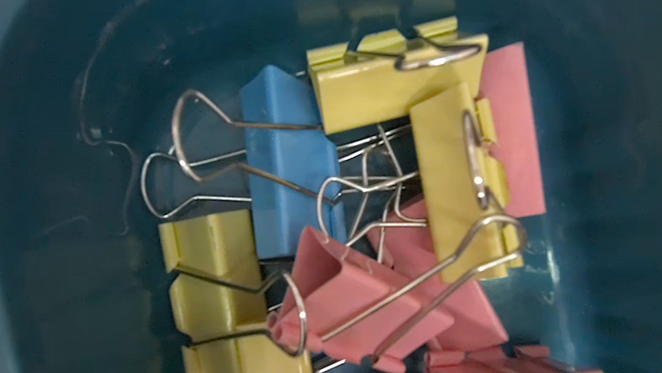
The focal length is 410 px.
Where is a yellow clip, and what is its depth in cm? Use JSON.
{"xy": [369, 82], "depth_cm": 11.2}
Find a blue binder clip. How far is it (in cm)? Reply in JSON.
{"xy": [295, 154], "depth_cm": 11.6}
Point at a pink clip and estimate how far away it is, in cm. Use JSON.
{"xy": [504, 72], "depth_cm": 12.0}
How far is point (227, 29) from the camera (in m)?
0.108
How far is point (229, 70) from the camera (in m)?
0.123
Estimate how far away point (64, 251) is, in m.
0.090
